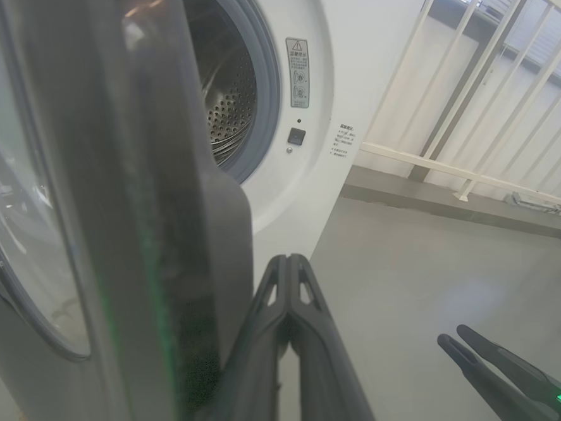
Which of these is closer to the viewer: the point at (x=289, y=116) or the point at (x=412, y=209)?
point at (x=289, y=116)

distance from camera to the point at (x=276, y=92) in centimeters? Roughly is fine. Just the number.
39

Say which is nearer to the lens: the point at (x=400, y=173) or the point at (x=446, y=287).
point at (x=446, y=287)

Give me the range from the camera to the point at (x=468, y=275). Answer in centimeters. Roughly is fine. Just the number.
112

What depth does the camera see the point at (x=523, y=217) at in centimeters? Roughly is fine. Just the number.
154

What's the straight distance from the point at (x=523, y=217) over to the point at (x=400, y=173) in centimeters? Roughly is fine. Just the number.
68

